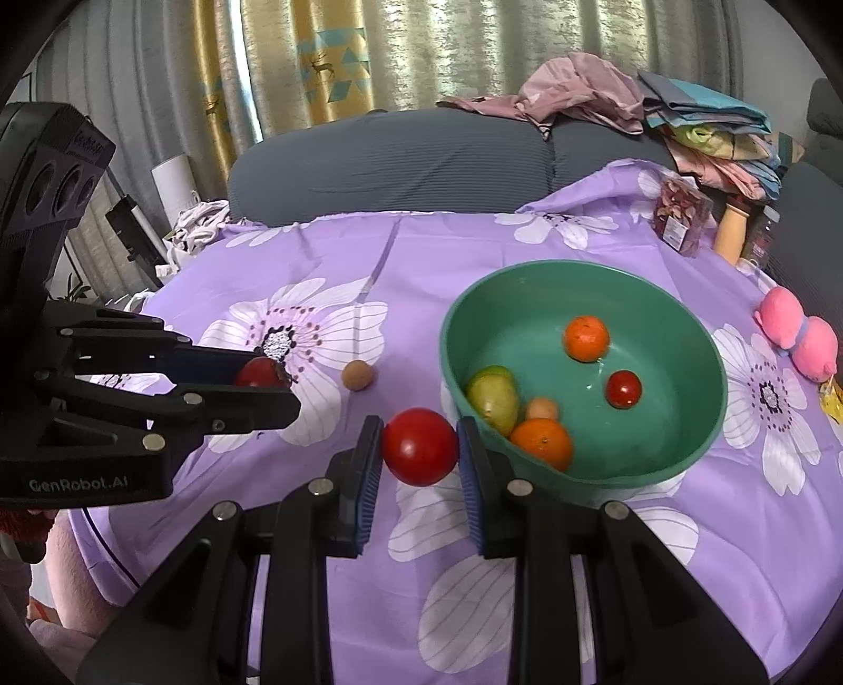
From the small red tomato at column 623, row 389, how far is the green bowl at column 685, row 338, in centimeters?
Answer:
6.8 cm
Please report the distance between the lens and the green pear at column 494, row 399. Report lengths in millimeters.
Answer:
195 mm
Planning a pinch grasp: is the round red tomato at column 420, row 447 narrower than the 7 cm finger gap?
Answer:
Yes
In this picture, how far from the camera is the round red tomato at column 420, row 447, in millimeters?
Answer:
104 mm
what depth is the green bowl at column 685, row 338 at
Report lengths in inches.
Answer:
7.5 in
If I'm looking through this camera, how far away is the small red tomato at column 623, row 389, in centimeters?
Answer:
21.3 cm
